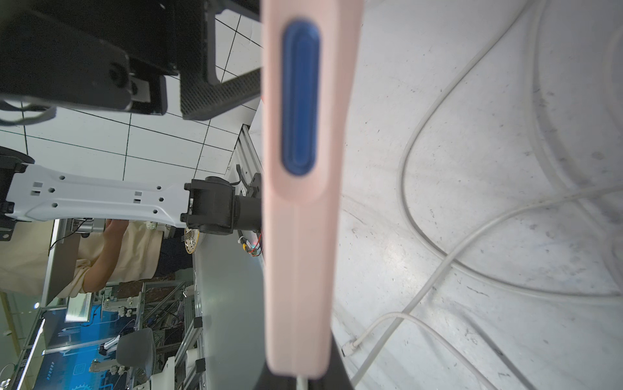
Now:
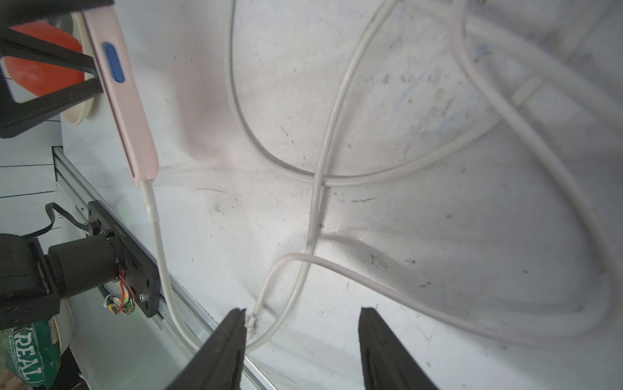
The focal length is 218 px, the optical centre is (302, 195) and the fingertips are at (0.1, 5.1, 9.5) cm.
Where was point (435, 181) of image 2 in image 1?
[544, 312]
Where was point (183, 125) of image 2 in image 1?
[351, 166]
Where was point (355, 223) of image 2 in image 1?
[463, 302]
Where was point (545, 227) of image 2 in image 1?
out of view
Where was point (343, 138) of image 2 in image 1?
[479, 243]
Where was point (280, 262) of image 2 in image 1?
[390, 294]
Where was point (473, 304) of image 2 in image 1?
out of view
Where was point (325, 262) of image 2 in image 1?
[426, 312]
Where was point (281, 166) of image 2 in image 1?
[419, 234]
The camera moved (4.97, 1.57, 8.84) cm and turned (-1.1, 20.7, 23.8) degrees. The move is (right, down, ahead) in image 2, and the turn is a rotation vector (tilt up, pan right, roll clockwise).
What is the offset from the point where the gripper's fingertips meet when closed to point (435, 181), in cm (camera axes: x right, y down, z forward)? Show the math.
Match in image 1: (544, 312)
Lens distortion: small, but non-square pixels can throw off triangulation
Estimated depth ≈ 10.0 cm
Right of the camera = (x - centre x) * depth / focal length = (435 - 302) * 10.0 / 218 = 6.1 cm
Down from the camera = (y - centre y) * depth / focal length = (181 - 195) * 10.0 / 218 = -0.6 cm
From the fingertips = (right, down, depth) - fingertips = (6.1, -0.6, 10.0) - (0.1, 5.1, 9.5) = (6.0, -5.7, 0.5) cm
Would the fingertips close on that exact spot? no
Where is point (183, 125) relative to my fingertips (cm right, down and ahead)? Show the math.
Match in image 1: (351, 166)
Lens distortion: small
Without the rotation = (351, 166) rotated by (1.1, -20.7, -23.8) degrees = (257, 161)
Shift in x = 257 - 183 = 74 px
Pixels from centre = 257 - 302 = -45 px
Depth = (focal length * move right - pixels from centre * move ahead) / shift = (218 * 4.97 - (-45) * 8.84) / 74 = (1083.46 - (-397.8)) / 74 = 1481.26 / 74 = 20.0 cm
Right of the camera ≈ -10.9 cm
Down from the camera ≈ -5.9 cm
From the fingertips = (right, down, depth) - fingertips = (-10.9, -5.9, 20.0) - (0.1, 5.1, 9.5) = (-11.0, -11.0, 10.5) cm
Would the fingertips close on that exact spot? no
